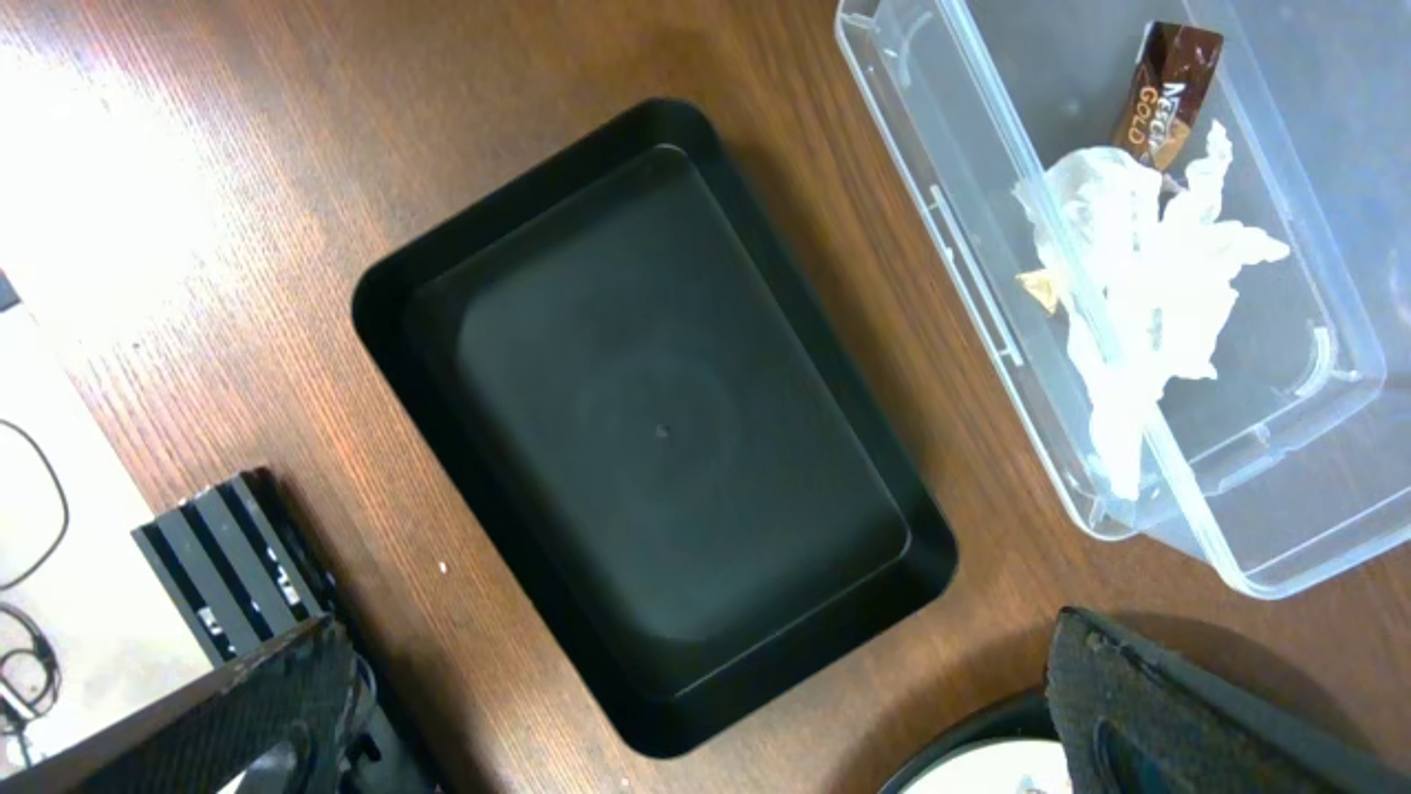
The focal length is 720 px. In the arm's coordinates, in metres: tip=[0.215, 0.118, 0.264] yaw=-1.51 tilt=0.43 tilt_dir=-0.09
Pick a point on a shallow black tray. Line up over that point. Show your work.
Shallow black tray: pixel (596, 331)
Going straight down, the gripper lands at: (668, 446)
Gap right in the picture ≈ -0.037 m
Gap up in the picture ≈ 0.058 m
Picture right, in the arm's axes = (cos(yaw), sin(yaw)) = (cos(-1.51), sin(-1.51)) = (0.061, -0.998)
Picture up, in the arm's axes = (-sin(yaw), cos(yaw)) = (0.998, 0.061)
Move = gap right × picture right + gap up × picture up = -0.037 × (0.061, -0.998) + 0.058 × (0.998, 0.061) = (0.056, 0.040) m
Goal = tip + move = (0.215, 0.118) + (0.056, 0.040) = (0.271, 0.158) m
Distance to move = √(0.056² + 0.040²) = 0.069 m
Already lined up (within 0.02 m)? 0.069 ≥ 0.02, so no
